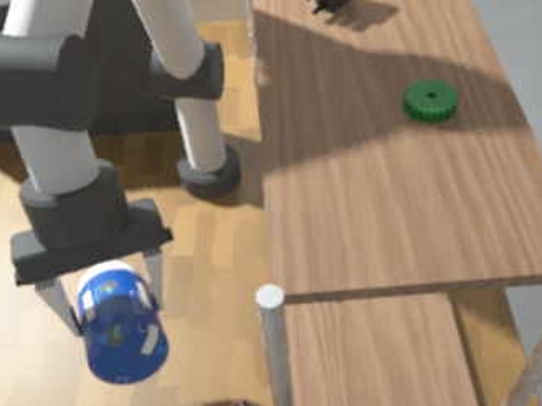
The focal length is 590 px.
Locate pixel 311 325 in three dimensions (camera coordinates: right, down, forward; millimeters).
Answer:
(43, 131, 622)

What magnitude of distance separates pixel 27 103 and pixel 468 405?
45.7 cm

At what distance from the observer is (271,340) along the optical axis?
0.35 metres

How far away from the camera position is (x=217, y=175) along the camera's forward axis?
0.76m

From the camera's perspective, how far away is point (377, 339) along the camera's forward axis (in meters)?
0.60

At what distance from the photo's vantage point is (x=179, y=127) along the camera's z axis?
2.857 ft

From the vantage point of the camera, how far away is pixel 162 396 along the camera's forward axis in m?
0.59

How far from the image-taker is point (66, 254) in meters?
0.44

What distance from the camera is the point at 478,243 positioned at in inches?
13.47

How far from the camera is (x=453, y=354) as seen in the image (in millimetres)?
586

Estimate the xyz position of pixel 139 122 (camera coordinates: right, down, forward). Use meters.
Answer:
(-0.184, -0.110, 0.859)

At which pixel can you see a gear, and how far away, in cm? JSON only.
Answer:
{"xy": [430, 101], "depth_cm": 41.7}

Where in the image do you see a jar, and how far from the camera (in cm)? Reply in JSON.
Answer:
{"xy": [121, 325], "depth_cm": 45.3}
